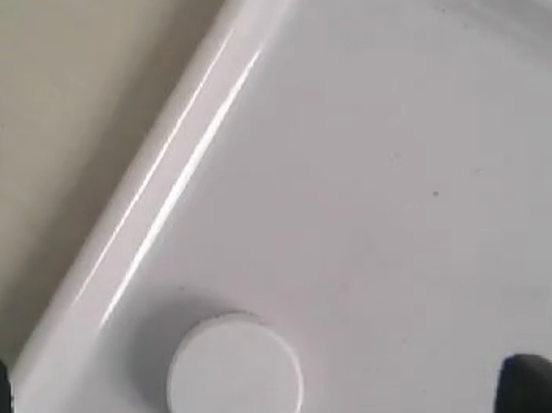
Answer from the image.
Operator: Say the depth of the spot at pixel (96, 288). In cm, please. A rough figure will do.
Robot: 23cm
Operator: distance camera the spot at pixel (387, 274)
In cm, please. A rough figure will do.
Robot: 24cm
Operator: How far apart are the spot at pixel (387, 274) and the spot at pixel (52, 198) in real space, point to point, in cm? A rough figure will do.
Robot: 10cm
Operator: What's the as-the-crow-flies distance from the spot at pixel (107, 388) to the spot at pixel (381, 58), in cm? A rough figure will do.
Robot: 13cm
Operator: Find the distance between the spot at pixel (52, 198) and the camera. In cm, please. A rough figure will do.
Robot: 23cm
